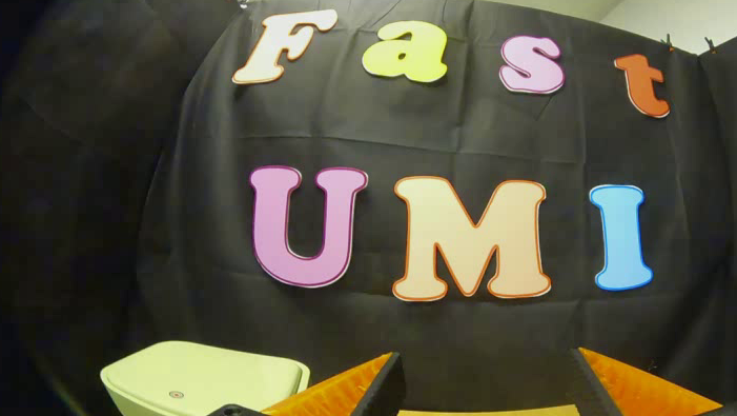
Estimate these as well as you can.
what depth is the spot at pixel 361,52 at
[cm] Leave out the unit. 82.0
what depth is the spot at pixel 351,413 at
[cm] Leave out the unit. 9.8
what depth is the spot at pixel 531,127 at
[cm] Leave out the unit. 70.2
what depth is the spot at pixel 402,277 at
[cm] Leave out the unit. 69.9
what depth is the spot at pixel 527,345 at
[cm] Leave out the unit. 61.7
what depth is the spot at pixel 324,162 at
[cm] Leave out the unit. 77.6
